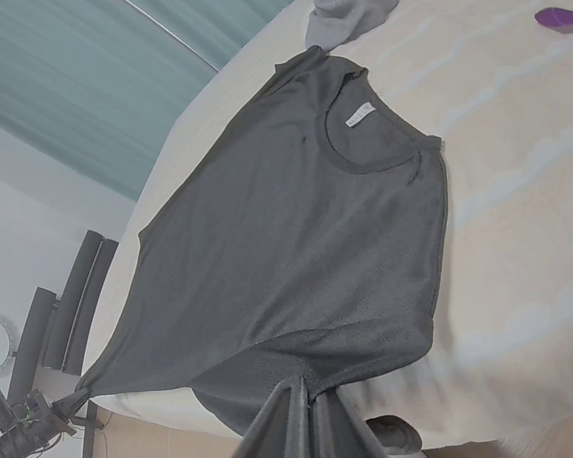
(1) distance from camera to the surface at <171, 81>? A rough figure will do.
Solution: 160 centimeters
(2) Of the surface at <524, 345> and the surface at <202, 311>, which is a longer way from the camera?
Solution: the surface at <202, 311>
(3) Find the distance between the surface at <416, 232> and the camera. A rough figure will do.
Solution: 15 centimeters
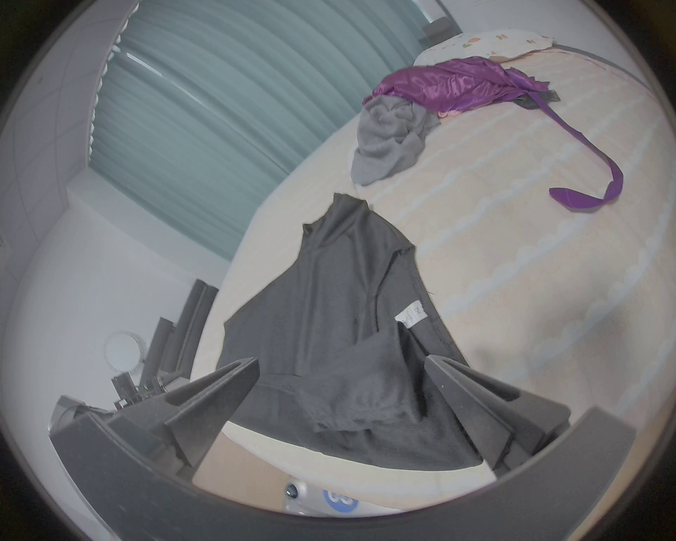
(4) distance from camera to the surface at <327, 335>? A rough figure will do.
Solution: 23 centimeters
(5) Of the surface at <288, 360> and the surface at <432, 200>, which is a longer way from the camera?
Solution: the surface at <288, 360>
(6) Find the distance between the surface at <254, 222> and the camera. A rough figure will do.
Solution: 122 centimeters
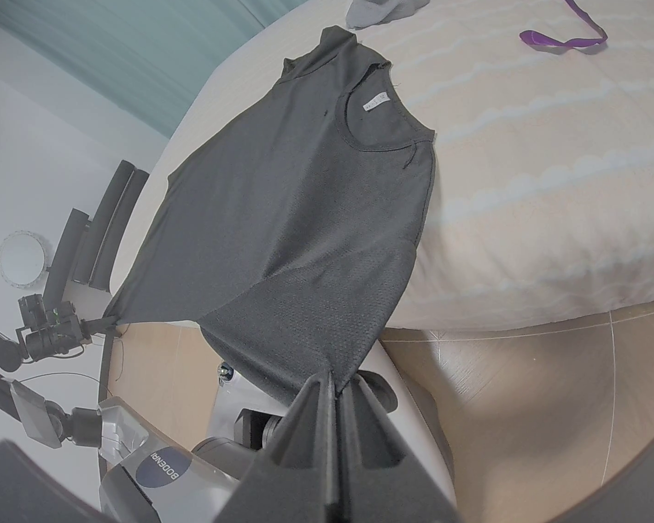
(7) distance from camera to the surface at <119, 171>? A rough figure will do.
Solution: 172 centimeters
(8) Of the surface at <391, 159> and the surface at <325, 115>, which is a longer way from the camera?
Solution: the surface at <325, 115>
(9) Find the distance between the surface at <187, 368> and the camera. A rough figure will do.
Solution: 102 centimeters
